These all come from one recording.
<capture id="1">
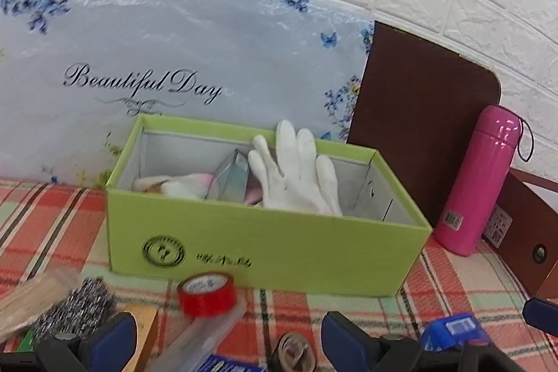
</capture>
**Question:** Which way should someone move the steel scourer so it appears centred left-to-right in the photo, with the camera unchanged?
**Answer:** right

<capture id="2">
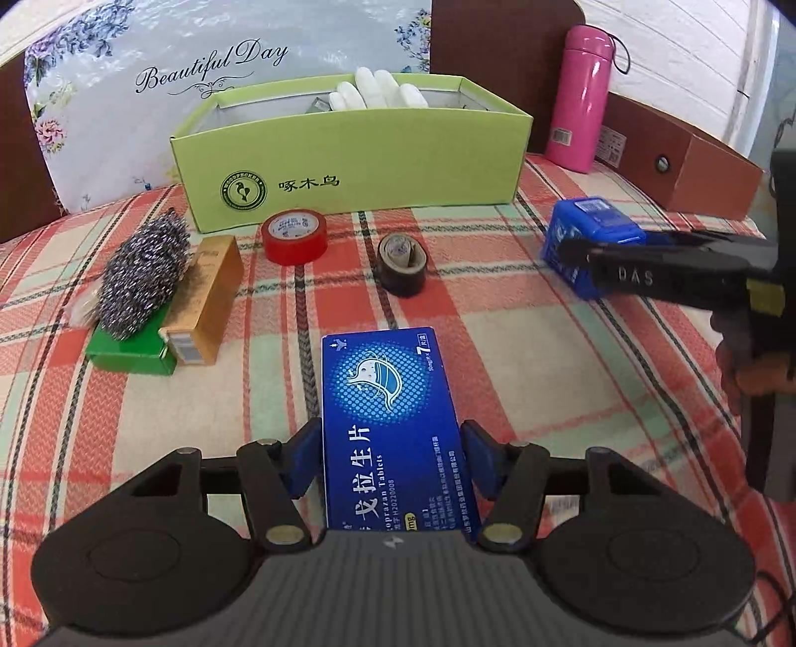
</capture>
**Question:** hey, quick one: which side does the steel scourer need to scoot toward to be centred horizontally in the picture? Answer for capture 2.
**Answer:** right

